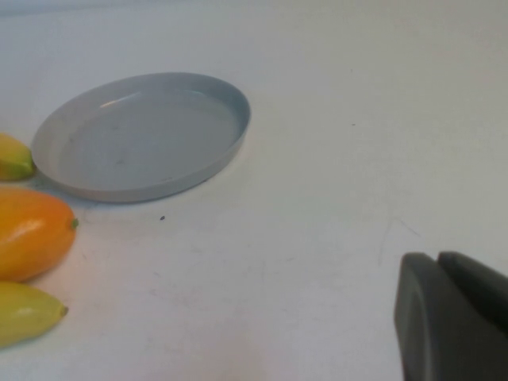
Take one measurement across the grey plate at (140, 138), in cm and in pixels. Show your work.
Physical size ≈ 18.3 cm
Edge pixels: (34, 157), (248, 118)
Size in pixels = √((248 - 34)² + (157 - 118)²) = 218 px
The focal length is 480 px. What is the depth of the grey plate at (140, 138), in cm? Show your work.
Depth = focal length · physical size / size in pixels = 480 · 18.3 / 218 = 40.3 cm
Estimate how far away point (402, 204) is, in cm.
34.1
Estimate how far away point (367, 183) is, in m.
0.361
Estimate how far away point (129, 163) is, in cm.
40.5
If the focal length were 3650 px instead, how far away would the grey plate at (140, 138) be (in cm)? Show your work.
Depth = focal length · physical size / size in pixels = 3650 · 18.3 / 218 = 306.4 cm
